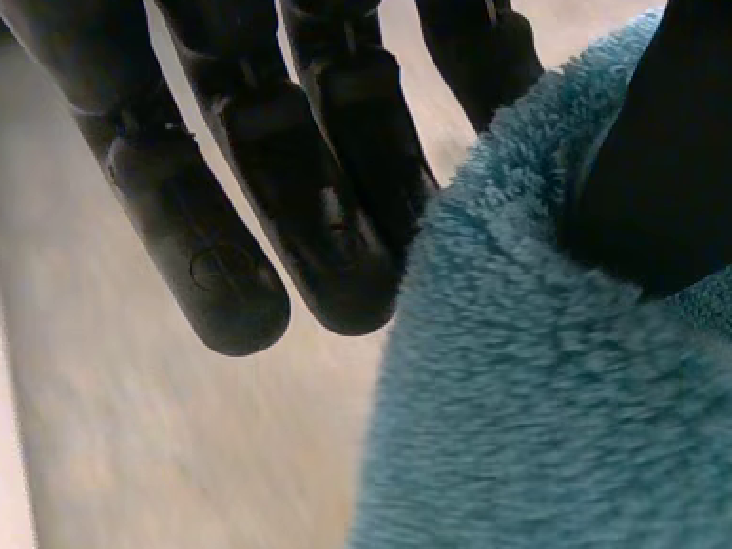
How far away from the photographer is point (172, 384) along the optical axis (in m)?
0.76

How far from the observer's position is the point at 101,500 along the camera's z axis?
703 mm

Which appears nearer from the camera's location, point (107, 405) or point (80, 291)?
point (107, 405)

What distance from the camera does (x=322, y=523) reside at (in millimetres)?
625

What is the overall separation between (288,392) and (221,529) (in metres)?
0.14

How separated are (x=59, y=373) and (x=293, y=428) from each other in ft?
0.94

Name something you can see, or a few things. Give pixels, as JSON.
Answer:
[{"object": "towel", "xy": [645, 546]}]

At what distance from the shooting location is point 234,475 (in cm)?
67.8

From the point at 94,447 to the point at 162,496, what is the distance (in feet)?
0.34

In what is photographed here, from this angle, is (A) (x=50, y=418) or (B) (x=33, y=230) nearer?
(A) (x=50, y=418)

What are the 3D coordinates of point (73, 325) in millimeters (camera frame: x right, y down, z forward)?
(-321, 58, 852)

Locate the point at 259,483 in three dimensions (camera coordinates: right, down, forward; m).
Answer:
(-0.095, 0.187, 0.665)

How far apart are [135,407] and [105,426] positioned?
1.38 inches

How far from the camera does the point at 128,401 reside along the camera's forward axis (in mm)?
767

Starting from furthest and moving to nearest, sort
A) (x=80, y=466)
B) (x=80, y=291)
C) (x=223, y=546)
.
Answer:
(x=80, y=291) > (x=80, y=466) > (x=223, y=546)

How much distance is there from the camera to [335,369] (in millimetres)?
719

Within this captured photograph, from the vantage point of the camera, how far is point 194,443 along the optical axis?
71.2 centimetres

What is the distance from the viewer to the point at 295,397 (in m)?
0.71
